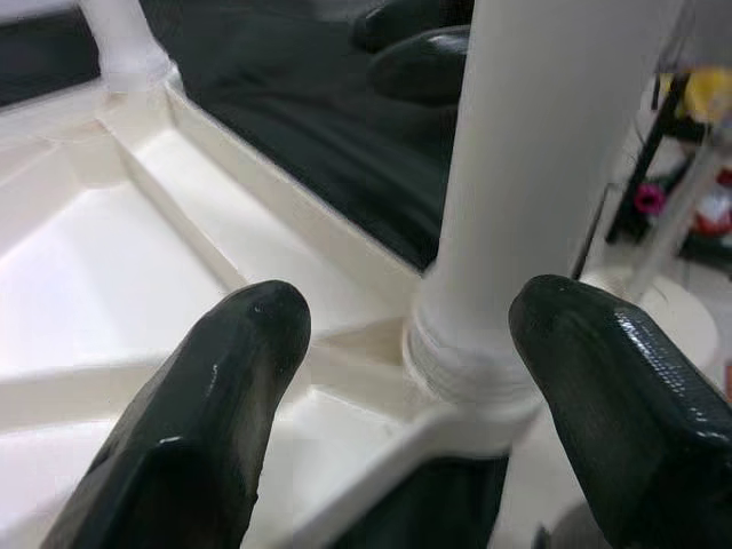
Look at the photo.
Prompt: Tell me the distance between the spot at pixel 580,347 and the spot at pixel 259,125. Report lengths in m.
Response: 0.273 metres

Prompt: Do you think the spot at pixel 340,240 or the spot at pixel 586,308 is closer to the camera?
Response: the spot at pixel 586,308

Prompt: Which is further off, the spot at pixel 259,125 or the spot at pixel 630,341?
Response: the spot at pixel 259,125

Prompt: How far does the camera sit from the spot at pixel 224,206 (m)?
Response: 0.253 metres

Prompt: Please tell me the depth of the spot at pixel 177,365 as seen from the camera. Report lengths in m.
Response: 0.064 metres

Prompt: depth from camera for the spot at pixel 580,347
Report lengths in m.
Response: 0.073 metres

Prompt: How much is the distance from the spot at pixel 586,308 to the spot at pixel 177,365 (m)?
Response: 0.063 metres

